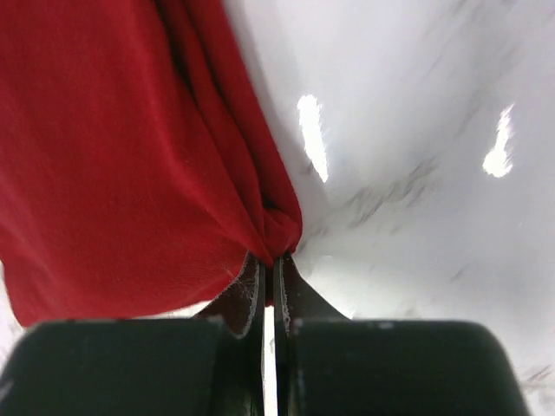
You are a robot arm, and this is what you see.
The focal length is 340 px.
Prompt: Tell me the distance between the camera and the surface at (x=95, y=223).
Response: roughly 17.2 centimetres

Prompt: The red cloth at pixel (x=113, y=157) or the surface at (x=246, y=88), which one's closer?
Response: the surface at (x=246, y=88)

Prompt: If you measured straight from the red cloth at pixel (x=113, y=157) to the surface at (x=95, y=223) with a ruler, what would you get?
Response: roughly 3.9 centimetres

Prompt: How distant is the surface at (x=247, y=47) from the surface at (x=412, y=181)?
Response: roughly 7.8 centimetres

